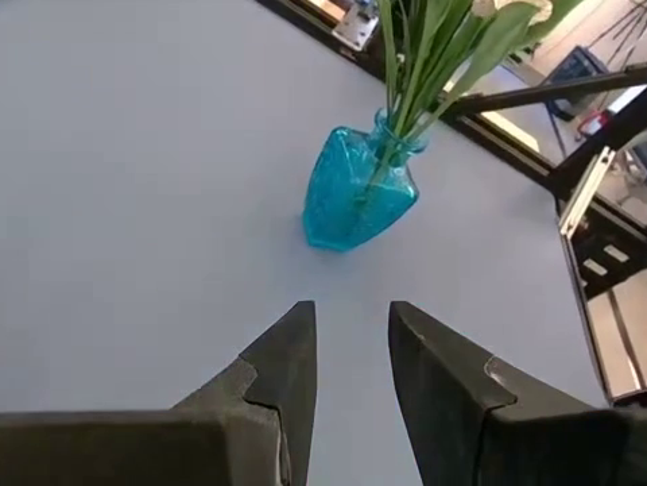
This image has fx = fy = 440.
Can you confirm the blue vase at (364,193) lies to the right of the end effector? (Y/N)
Y
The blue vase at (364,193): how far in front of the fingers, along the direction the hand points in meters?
about 0.238 m
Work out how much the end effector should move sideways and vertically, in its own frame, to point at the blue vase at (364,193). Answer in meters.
0.029 m right and 0.022 m down
